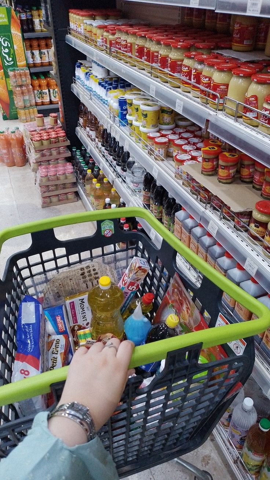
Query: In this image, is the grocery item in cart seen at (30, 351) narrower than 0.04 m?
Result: no
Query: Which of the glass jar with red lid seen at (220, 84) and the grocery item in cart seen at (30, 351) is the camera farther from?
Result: the glass jar with red lid
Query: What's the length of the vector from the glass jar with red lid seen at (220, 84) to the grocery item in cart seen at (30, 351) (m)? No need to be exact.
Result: 0.9 m
